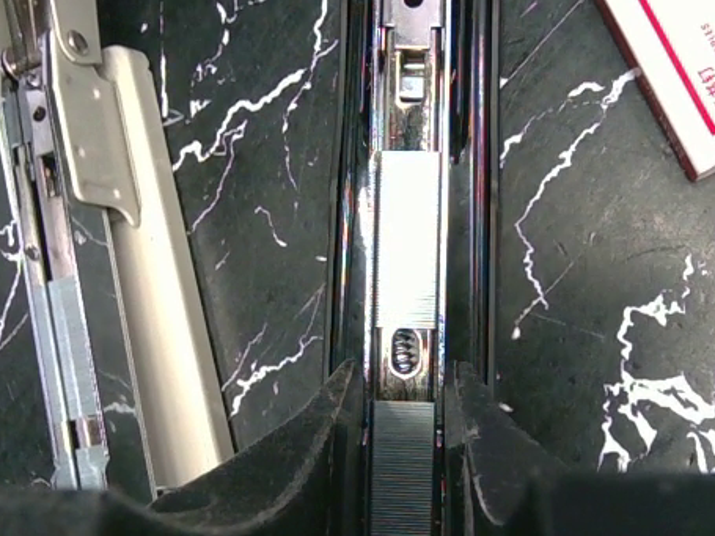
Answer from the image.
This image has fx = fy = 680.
Depth of the point at (453, 245) from the viewer?
=> 14 centimeters.
Depth check: is the point at (349, 378) in front of the point at (93, 211) from the camera's point of view? (Y/N)
=> Y.
Which lies at the greater depth: the point at (73, 456) or the point at (357, 385)?
=> The point at (73, 456).
Give me the depth of the point at (222, 69).
=> 19 centimeters.
The point at (242, 268) is how far from the camera?
=> 19 centimeters.
Straight-line distance, the point at (349, 378) to the point at (222, 69)?
=> 10 centimeters.
I need the actual distance from the point at (93, 211) to the point at (73, 456), not the on-screen one.
=> 6 centimeters.
